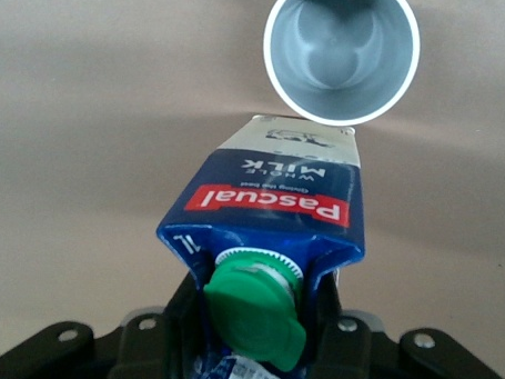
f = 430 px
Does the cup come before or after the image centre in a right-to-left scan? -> before
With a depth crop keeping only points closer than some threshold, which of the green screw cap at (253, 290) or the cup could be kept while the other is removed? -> the green screw cap
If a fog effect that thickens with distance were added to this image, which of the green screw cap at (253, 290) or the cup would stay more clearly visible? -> the green screw cap
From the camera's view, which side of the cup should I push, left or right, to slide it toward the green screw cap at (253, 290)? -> right
